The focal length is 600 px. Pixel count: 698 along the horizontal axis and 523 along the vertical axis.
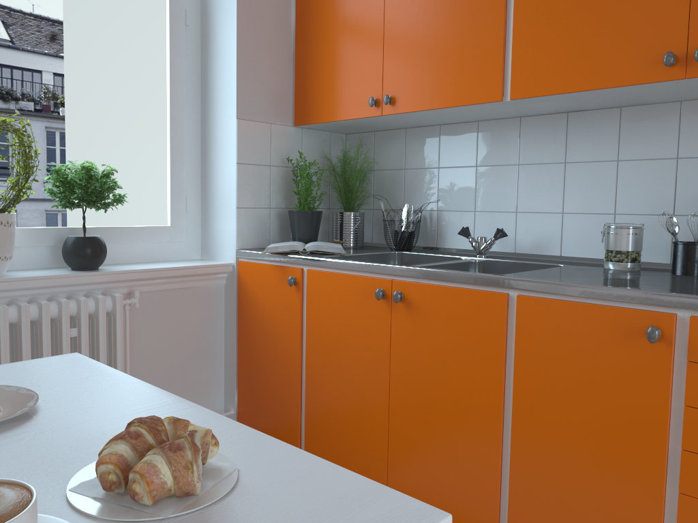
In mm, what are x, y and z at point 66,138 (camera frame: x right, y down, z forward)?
(-1002, -441, 2289)

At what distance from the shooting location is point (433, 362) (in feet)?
6.18

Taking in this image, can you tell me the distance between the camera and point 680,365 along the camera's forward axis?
4.62 ft

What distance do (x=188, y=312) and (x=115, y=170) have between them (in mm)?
660

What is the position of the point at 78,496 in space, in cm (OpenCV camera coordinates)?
(-24, 23, 58)

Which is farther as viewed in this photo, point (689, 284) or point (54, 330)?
point (54, 330)

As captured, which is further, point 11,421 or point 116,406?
point 116,406

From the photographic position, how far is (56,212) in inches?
89.8

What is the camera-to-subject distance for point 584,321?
5.07ft

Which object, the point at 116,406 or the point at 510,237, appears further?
the point at 510,237

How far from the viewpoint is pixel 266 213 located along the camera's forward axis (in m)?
2.68

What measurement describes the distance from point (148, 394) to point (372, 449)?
4.39 ft

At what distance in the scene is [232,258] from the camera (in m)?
2.60

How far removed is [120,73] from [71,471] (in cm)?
211

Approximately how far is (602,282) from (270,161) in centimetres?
154

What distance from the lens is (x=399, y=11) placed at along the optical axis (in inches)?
90.4

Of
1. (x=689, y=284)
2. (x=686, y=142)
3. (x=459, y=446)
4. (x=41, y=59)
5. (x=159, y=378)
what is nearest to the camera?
(x=689, y=284)

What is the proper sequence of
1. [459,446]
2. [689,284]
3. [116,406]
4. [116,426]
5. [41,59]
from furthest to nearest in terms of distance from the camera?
1. [41,59]
2. [459,446]
3. [689,284]
4. [116,406]
5. [116,426]

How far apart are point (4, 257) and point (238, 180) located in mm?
948

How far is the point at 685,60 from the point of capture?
163 cm

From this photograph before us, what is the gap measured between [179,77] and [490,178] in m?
1.38

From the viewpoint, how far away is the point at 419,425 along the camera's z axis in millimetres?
1931

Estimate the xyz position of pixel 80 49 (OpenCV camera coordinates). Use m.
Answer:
(-0.95, -0.78, 2.30)
